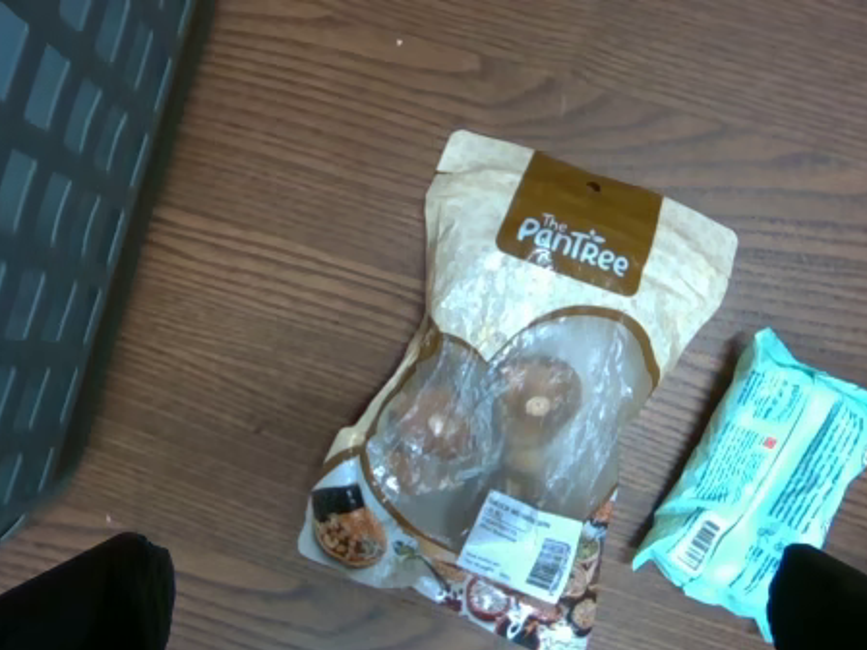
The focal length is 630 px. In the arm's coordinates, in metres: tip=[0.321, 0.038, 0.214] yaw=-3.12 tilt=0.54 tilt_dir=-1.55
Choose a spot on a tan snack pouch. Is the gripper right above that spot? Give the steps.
Tan snack pouch: at (459, 505)
Going straight down, the gripper lands at: (462, 459)
Gap right in the picture ≈ -0.001 m
Gap up in the picture ≈ -0.020 m
Picture right, in the arm's axes = (cos(yaw), sin(yaw)) = (cos(-3.12), sin(-3.12)) = (-1.000, -0.022)
Picture up, in the arm's axes = (-sin(yaw), cos(yaw)) = (0.022, -1.000)
Move = gap right × picture right + gap up × picture up = -0.001 × (-1.000, -0.022) + (-0.020) × (0.022, -1.000) = (0.001, 0.020) m
Goal = tip + move = (0.321, 0.038) + (0.001, 0.020) = (0.322, 0.058) m
Distance to move = √(0.001² + 0.020²) = 0.02002 m
Lined up (within 0.02 m)? 0.02002 ≥ 0.02, so no
